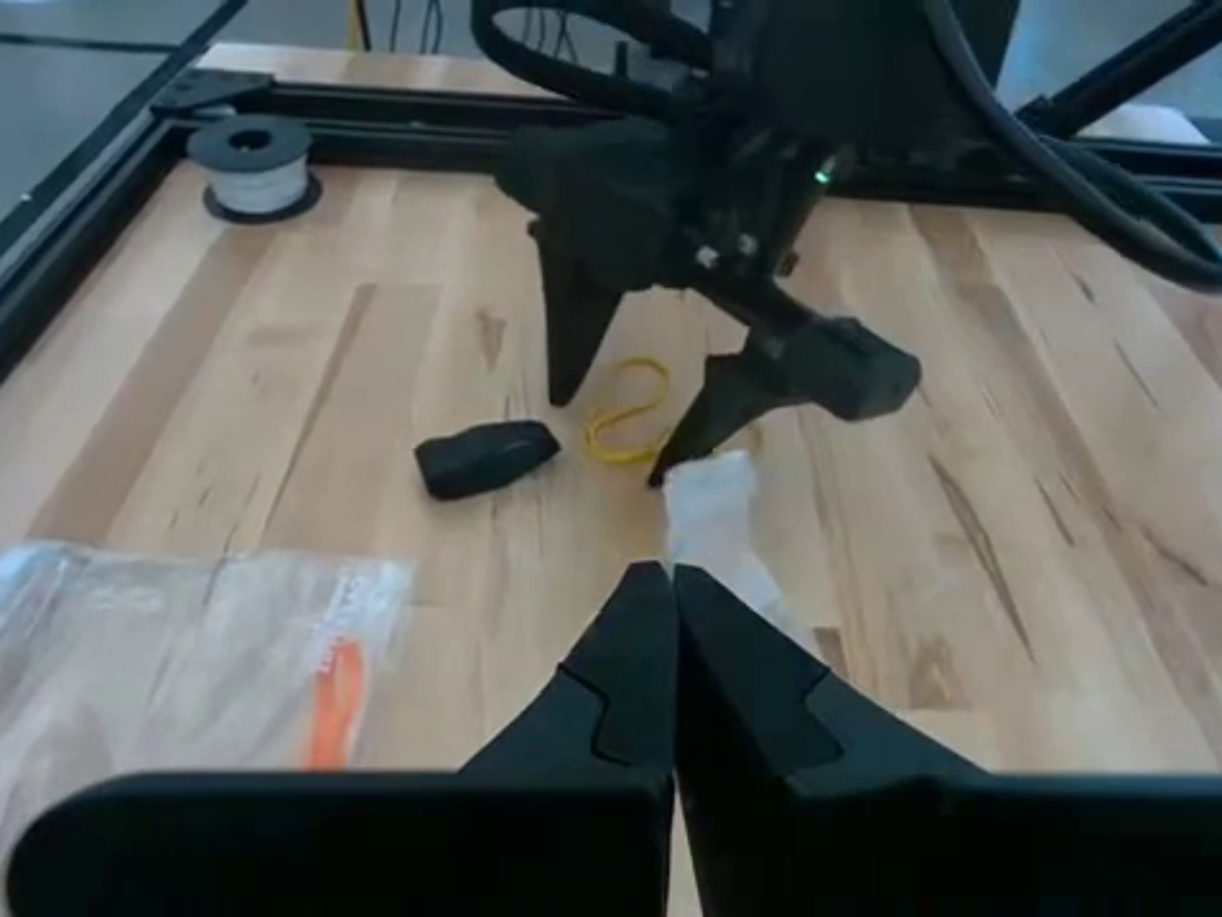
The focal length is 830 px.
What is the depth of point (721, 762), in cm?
7.5
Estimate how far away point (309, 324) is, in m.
0.406
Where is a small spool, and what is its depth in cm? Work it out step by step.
Position in the image: (248, 151)
Edges: (209, 178), (306, 157)
Size in the image = √((306 - 209)² + (178 - 157)²) = 99 px
Actual size ≈ 5.4 cm
Depth = focal length × actual size / size in the image = 830 × 5.4 / 99 = 45.3 cm
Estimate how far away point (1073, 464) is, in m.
0.370
